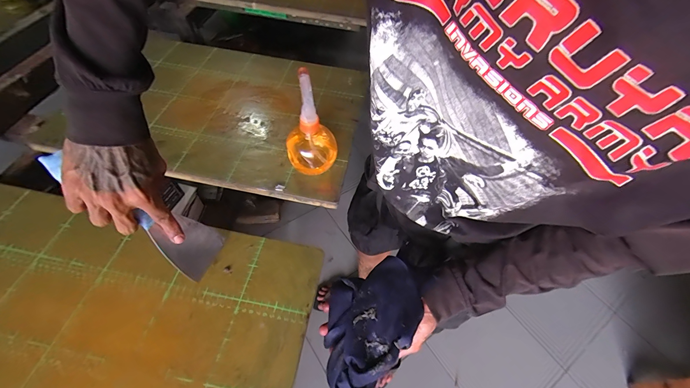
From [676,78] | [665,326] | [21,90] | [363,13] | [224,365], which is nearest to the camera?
[676,78]

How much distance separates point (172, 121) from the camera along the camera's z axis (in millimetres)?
592

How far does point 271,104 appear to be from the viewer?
2.104ft

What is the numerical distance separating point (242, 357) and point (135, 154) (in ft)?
0.892

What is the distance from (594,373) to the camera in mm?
1152

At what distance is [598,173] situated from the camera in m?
0.239

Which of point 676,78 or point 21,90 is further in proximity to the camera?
point 21,90

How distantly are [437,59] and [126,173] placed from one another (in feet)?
1.109

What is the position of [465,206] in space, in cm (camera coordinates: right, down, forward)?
(16.2, 1.7, 40.0)

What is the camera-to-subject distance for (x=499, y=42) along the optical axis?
8.41 inches

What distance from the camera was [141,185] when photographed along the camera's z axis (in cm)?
32.7

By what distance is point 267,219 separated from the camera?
142.2 centimetres

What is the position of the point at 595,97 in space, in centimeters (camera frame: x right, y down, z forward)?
(16.6, -6.4, 19.7)

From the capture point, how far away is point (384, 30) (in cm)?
26.2

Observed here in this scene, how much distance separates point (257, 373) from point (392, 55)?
1.280 ft

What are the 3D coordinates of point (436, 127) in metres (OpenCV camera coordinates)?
(0.108, -0.078, 0.351)

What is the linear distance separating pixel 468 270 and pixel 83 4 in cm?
49.9

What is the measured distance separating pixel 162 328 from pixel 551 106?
486mm

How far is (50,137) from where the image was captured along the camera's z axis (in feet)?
1.797

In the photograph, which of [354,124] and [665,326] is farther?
[665,326]

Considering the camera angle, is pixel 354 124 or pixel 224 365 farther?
pixel 354 124

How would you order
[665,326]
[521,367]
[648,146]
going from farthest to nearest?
[665,326]
[521,367]
[648,146]

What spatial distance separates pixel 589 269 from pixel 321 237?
1173 mm
